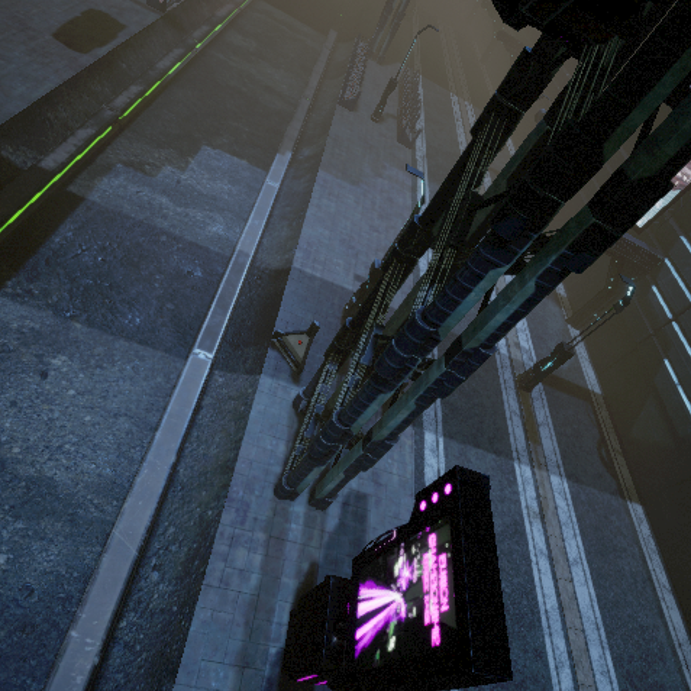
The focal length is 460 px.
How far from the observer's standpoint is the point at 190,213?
1779 cm

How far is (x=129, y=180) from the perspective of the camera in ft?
57.4

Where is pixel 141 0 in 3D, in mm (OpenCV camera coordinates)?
(-10685, -18085, 24621)

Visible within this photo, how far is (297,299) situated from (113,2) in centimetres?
1970

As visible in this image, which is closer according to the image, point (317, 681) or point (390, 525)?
point (317, 681)

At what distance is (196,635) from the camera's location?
29.2ft

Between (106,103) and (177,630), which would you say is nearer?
(177,630)

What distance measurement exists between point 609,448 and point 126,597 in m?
17.2

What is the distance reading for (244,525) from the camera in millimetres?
10524

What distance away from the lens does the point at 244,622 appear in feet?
30.7

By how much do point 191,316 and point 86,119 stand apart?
30.2 ft

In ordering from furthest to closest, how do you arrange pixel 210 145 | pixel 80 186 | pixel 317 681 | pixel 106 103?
pixel 210 145 > pixel 106 103 > pixel 80 186 > pixel 317 681

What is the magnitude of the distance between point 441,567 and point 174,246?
1424cm

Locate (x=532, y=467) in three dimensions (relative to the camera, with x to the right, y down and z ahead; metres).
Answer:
(6.39, 4.16, 15.68)

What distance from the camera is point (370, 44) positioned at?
33.2 meters

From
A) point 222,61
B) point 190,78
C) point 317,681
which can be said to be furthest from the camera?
point 222,61

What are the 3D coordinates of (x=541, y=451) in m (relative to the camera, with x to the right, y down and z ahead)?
(6.95, 3.75, 16.28)

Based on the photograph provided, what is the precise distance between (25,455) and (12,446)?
1.14ft

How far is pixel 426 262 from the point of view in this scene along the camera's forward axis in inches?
819

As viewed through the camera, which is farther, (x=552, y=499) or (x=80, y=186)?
(x=80, y=186)

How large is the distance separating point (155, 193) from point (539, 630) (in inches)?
743

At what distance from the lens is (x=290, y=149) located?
73.8ft

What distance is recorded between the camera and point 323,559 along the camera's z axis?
10.8 meters
